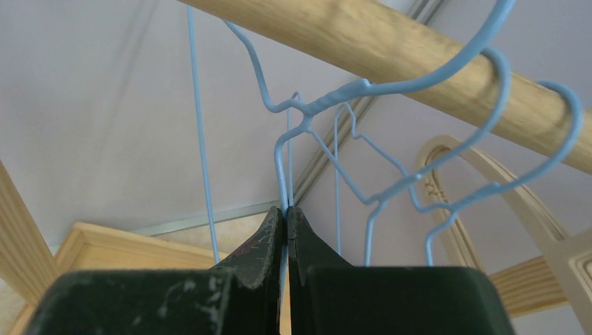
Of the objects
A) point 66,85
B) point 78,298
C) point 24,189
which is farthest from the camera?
point 24,189

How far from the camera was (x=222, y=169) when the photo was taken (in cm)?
59.0

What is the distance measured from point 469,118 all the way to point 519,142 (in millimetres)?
35

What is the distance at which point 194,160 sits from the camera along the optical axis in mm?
535

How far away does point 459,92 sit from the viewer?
125 millimetres

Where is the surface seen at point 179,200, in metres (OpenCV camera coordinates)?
(-0.233, 0.062, 0.604)

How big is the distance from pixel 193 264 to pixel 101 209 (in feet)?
0.63

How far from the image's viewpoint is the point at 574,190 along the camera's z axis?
0.35 meters

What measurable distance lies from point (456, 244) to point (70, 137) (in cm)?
50.9

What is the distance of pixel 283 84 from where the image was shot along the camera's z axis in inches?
19.40

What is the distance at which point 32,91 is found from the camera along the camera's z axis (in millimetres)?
330

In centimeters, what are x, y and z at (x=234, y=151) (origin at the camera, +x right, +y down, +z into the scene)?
(-11.4, -3.4, 56.4)

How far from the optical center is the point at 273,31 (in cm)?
10.9

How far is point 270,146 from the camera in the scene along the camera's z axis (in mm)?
604

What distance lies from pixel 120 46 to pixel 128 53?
0.46 inches

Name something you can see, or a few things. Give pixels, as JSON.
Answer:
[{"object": "blue hanger", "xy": [283, 160]}]

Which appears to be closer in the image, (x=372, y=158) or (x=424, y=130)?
(x=424, y=130)

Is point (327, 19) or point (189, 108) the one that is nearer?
point (327, 19)
